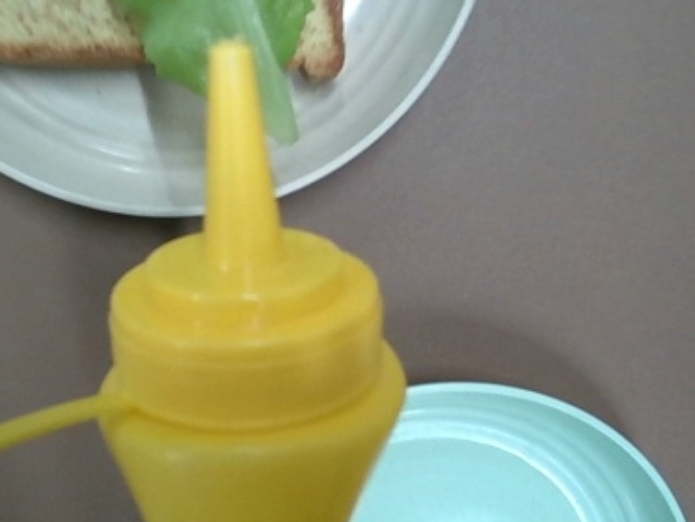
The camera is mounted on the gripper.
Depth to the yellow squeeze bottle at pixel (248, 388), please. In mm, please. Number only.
96

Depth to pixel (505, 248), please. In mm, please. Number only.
267

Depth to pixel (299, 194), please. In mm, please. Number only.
256

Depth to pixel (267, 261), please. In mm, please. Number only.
104

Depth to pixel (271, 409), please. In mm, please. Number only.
97

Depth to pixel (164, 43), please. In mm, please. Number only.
203

